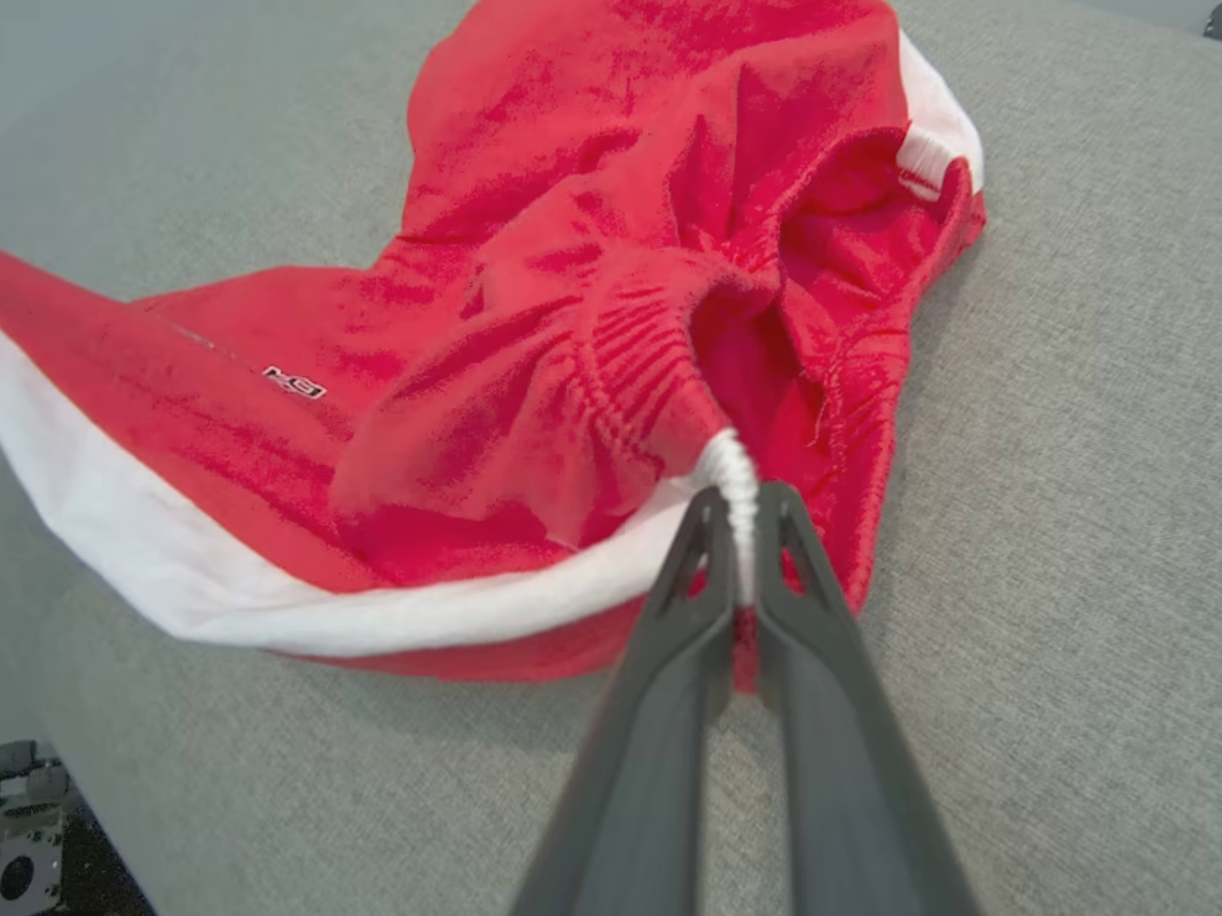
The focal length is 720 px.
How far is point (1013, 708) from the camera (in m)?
0.173
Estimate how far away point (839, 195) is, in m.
0.232
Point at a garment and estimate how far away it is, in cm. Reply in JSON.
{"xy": [370, 463], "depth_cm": 16.4}
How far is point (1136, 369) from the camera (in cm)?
20.7
